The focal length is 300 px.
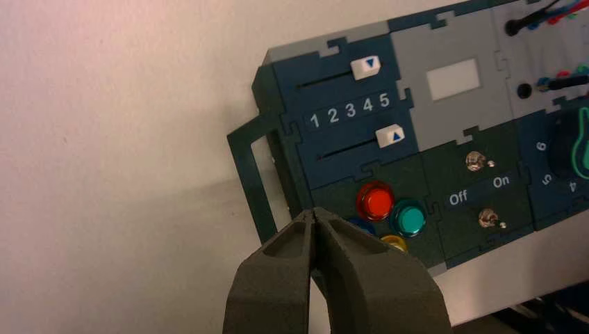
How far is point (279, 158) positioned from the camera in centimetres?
25.5

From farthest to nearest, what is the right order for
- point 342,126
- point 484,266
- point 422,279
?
point 484,266 → point 342,126 → point 422,279

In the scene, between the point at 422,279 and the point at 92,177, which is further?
the point at 92,177

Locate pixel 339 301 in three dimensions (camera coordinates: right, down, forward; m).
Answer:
(0.016, 0.046, 0.104)

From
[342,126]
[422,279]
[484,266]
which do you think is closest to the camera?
[422,279]

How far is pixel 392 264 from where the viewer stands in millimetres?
81

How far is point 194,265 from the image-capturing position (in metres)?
0.291

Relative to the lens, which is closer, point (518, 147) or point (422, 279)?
point (422, 279)

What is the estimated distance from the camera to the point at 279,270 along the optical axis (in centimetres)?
8.0

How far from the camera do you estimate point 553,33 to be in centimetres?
27.1

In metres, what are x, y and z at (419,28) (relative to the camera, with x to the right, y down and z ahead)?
(0.104, -0.115, 0.246)

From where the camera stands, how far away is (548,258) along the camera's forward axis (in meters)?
0.373

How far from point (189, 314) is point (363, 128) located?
24.4 centimetres

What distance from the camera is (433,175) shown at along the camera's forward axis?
258 mm

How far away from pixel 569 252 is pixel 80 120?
56.6 cm

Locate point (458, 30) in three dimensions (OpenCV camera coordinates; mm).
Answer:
(140, -117, 253)

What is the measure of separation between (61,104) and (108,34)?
71 millimetres

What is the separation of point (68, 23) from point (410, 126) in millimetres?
298

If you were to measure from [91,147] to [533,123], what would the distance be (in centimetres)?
39.7

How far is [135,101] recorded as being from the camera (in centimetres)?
26.3

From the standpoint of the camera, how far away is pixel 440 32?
25.0 centimetres

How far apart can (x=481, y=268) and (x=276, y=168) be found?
27.9cm
